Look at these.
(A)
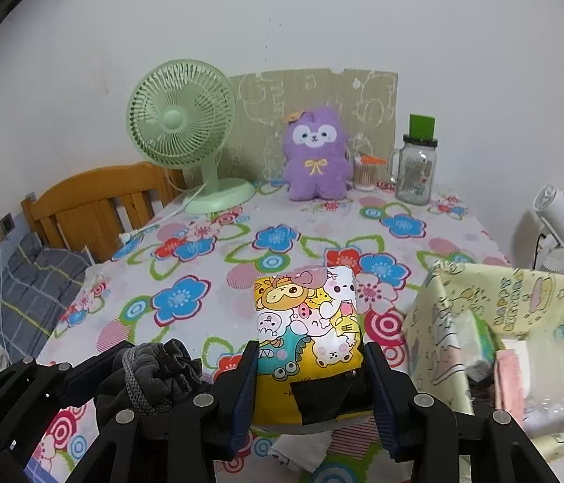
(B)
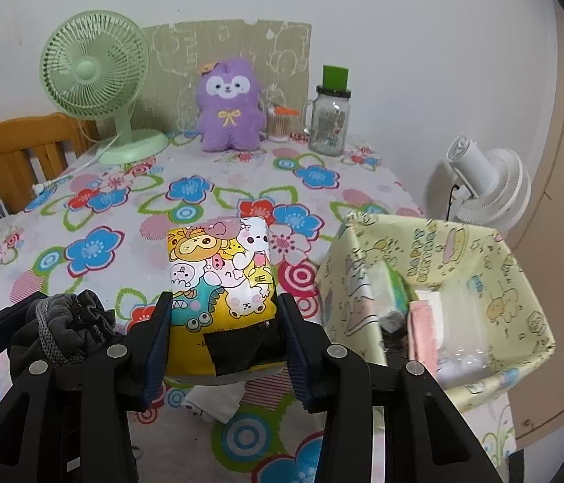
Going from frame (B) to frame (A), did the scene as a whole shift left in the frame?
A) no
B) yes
A)

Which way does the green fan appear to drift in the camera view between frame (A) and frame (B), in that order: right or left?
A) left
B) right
A)

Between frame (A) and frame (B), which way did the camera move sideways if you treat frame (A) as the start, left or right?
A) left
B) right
B)

